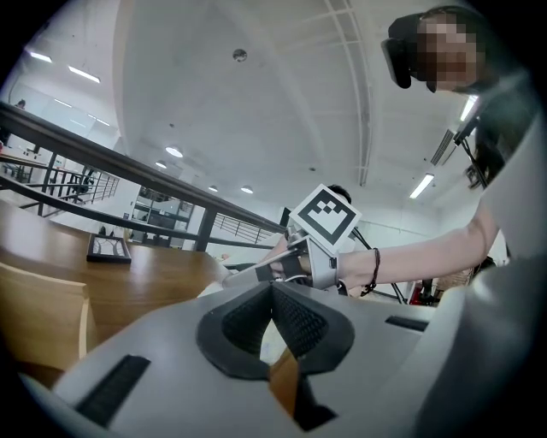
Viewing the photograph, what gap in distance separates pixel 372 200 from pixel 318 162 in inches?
94.30

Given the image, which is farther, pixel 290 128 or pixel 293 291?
pixel 290 128

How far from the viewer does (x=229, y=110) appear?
93.08 inches

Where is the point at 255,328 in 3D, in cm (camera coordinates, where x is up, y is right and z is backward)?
(-8.4, -1.3, -8.2)

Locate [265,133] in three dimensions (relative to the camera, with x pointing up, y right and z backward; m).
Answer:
(2.159, -0.170, -2.940)

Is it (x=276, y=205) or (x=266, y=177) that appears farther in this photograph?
(x=276, y=205)

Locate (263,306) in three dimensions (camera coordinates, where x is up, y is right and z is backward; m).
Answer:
(-0.072, -0.007, -0.094)

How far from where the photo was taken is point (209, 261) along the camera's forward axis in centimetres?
46.9

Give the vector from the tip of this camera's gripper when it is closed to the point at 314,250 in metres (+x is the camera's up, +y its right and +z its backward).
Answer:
(0.022, 0.035, -0.015)

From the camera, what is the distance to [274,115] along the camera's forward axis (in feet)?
7.862

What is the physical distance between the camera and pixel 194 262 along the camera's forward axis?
404 mm

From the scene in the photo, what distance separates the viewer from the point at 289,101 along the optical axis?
2.004 meters

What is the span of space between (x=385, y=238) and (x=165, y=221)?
9.128m

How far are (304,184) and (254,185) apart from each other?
218.2 cm

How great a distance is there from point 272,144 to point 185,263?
3.629 meters

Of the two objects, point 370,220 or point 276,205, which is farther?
point 276,205

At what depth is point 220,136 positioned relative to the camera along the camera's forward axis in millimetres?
3170

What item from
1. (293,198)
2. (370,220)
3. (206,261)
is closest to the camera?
(206,261)

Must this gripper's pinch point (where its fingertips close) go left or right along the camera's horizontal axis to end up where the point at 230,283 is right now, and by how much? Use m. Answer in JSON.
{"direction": "left", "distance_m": 0.061}

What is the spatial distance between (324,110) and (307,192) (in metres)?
3.388

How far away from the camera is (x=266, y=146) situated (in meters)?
3.380

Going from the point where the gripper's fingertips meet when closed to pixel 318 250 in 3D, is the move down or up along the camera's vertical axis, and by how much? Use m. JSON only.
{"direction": "up", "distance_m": 0.022}

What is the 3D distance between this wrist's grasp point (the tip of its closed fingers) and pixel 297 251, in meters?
0.040

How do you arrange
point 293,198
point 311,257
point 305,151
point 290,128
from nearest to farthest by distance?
point 311,257
point 290,128
point 305,151
point 293,198

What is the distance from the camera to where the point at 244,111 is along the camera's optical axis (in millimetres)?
2370

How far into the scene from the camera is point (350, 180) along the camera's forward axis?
3907 mm

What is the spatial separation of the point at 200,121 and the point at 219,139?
0.768 metres
